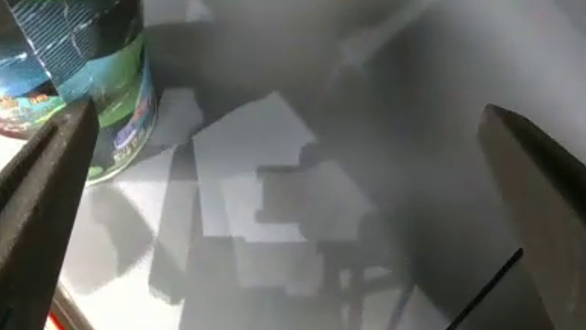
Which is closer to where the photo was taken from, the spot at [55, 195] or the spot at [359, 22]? It looks like the spot at [55, 195] is nearer.
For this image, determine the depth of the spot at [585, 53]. Estimated at 27.4 centimeters.
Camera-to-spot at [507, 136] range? Estimated at 11.1 centimeters.
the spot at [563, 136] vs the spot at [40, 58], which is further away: The spot at [563, 136], I'd say.
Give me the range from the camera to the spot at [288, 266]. Somewhere near 21.9 centimeters.
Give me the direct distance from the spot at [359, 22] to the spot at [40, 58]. It's about 17.7 centimeters.
